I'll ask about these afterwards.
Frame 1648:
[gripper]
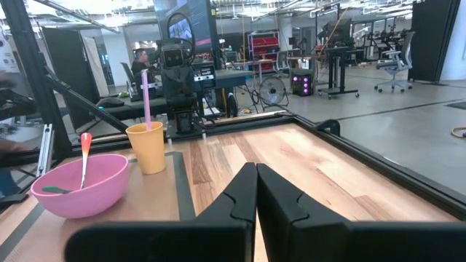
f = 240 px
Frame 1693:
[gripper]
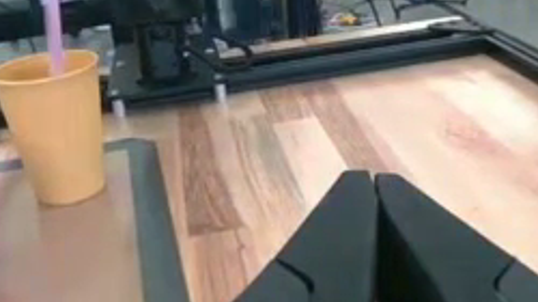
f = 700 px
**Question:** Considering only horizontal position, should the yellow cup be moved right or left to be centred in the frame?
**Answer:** right

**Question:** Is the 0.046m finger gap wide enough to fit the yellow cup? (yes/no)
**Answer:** No

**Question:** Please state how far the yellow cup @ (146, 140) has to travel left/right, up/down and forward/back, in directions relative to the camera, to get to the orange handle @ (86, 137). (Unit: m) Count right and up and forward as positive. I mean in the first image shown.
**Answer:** [-0.121, +0.008, -0.015]

